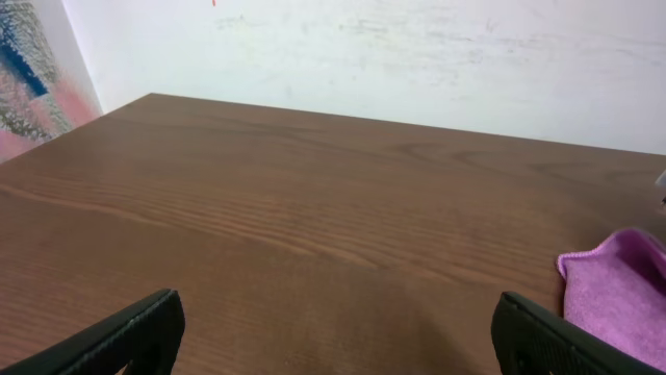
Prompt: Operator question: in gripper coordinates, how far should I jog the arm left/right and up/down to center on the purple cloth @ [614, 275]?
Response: Shift 0.27 metres to the right and 0.14 metres down.

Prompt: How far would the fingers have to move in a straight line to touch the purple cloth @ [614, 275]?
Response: It measures 0.35 metres.

